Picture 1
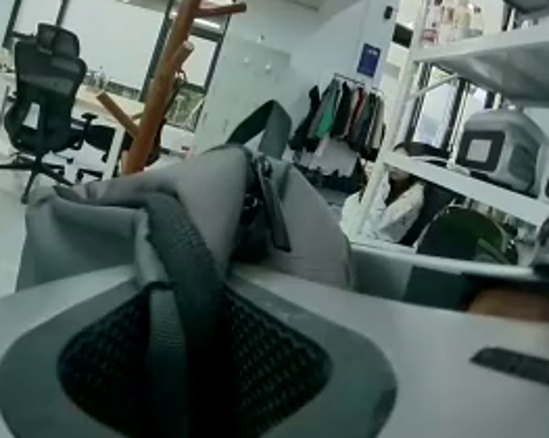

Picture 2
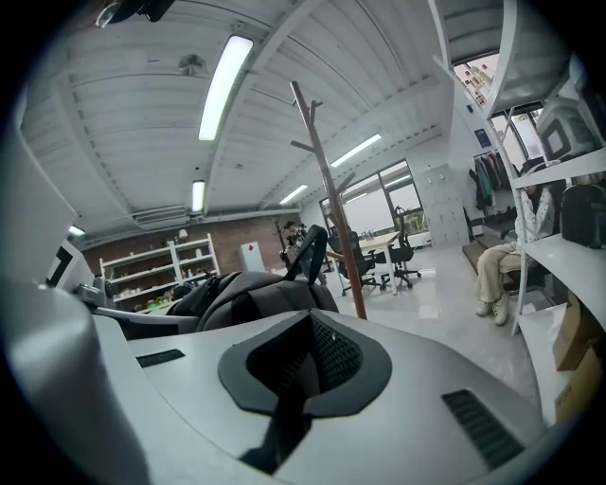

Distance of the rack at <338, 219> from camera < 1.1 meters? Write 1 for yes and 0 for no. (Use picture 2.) 1
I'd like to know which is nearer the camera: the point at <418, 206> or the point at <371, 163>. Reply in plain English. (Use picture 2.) Comparing how far the point at <418, 206> and the point at <371, 163> are from the camera, the nearer is the point at <418, 206>.
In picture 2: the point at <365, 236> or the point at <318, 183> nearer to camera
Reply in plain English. Comparing the point at <365, 236> with the point at <318, 183>, the nearer to the camera is the point at <365, 236>.
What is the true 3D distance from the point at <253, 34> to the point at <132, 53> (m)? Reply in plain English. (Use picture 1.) The actual distance between the point at <253, 34> and the point at <132, 53> is close to 1.75 meters.
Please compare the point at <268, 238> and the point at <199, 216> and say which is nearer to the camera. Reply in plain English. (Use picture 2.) From the camera's viewpoint, the closer of the point at <268, 238> and the point at <199, 216> is the point at <199, 216>.
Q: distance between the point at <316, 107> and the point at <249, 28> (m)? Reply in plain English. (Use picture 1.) From the point at <316, 107> to the point at <249, 28> it is 1.39 meters.
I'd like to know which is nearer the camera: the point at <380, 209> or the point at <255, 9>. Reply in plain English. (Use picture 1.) Between the point at <380, 209> and the point at <255, 9>, the one closer to the camera is the point at <380, 209>.
